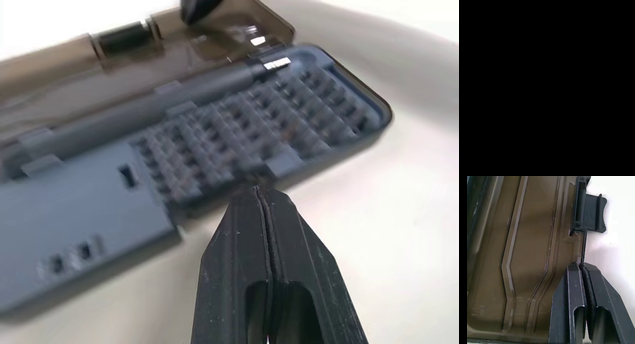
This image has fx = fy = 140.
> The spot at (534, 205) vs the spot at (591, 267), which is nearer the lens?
spot at (591, 267)
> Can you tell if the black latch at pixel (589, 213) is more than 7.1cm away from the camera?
yep
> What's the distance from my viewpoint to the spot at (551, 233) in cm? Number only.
11.0
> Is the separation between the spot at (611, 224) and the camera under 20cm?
yep
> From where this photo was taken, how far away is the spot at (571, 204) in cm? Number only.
11.7
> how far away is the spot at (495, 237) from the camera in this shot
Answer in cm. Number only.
10.5
